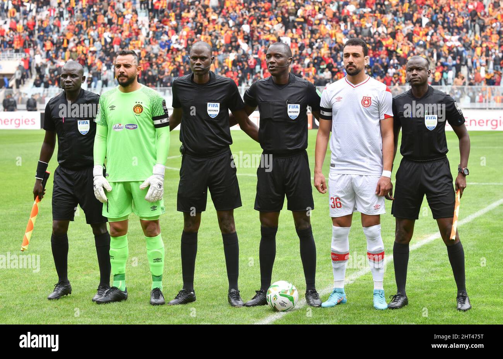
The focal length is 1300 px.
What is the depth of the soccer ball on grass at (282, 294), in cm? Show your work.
Edges: (266, 296), (298, 296)
True size ≈ 28.9 cm
Size in the image = 298 − 266 = 32 px
Distance = focal length × true size ÷ size in the image = 1300 × 28.9 ÷ 32 = 1174.1 cm
